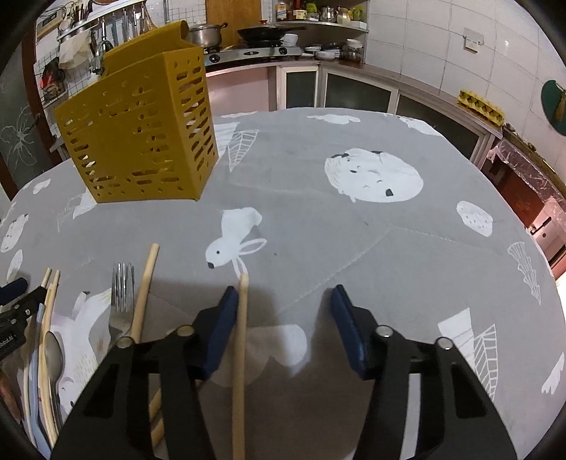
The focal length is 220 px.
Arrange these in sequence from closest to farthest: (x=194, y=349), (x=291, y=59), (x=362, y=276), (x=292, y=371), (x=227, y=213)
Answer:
(x=194, y=349), (x=292, y=371), (x=362, y=276), (x=227, y=213), (x=291, y=59)

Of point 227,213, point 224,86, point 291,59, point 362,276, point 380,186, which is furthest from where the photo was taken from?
point 291,59

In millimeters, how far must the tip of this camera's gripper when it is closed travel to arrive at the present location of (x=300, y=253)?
30

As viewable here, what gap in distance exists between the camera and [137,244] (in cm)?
15.0

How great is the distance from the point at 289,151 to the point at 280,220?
9.9cm

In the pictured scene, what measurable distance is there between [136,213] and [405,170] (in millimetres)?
288

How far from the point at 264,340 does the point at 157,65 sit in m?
0.186

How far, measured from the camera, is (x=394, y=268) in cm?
13.6

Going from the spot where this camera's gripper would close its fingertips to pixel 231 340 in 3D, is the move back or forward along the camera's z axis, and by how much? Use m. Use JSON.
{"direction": "back", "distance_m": 0.020}

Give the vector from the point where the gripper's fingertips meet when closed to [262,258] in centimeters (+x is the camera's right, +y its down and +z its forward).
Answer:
(-1.5, -1.9, 1.4)

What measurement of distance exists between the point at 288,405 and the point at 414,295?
0.103 m

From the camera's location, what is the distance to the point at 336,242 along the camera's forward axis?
151 millimetres

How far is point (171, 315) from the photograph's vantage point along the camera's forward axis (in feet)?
0.379

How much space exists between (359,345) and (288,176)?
16.0 cm

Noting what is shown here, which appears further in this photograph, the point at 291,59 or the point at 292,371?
the point at 291,59

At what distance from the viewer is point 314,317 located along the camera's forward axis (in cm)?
11.8

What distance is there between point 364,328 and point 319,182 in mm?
142

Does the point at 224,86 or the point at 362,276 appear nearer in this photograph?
the point at 362,276

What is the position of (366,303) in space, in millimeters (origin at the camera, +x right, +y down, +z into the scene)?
(51, 43, 122)

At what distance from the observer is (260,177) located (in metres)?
0.199

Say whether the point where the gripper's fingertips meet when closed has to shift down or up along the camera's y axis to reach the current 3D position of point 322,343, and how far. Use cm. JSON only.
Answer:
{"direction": "down", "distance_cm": 2.4}

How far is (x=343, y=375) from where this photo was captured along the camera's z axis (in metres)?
0.095

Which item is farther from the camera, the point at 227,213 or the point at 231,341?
the point at 227,213

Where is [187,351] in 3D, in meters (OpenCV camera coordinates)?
(-0.035, 0.043, 0.066)

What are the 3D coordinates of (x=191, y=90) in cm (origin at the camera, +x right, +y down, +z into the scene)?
(-7.6, -11.6, 13.9)

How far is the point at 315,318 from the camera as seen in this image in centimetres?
11.7

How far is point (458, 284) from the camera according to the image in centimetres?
12.4
